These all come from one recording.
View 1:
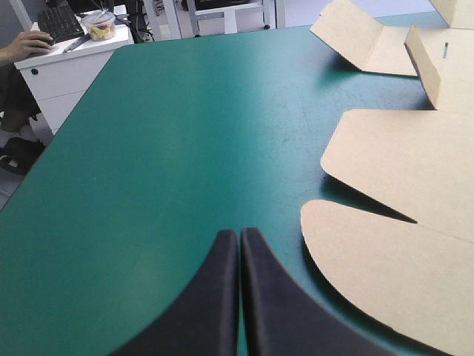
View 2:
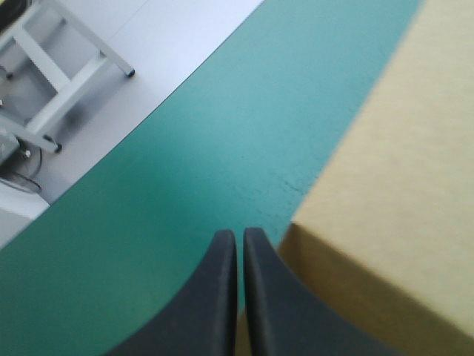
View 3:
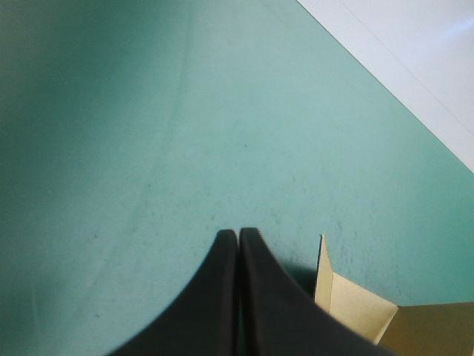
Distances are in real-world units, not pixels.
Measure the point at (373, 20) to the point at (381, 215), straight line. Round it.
28 cm

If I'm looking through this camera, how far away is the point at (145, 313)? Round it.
26 cm

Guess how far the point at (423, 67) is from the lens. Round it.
56 cm

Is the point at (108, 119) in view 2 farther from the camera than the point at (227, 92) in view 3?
Yes

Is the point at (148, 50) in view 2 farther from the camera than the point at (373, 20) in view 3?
Yes

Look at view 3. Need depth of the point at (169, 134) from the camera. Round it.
32 cm

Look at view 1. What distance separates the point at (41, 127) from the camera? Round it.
181 cm

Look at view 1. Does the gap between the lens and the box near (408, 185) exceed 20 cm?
Yes

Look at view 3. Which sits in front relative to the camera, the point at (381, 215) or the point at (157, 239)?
The point at (157, 239)

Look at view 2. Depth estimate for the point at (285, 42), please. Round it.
53 cm

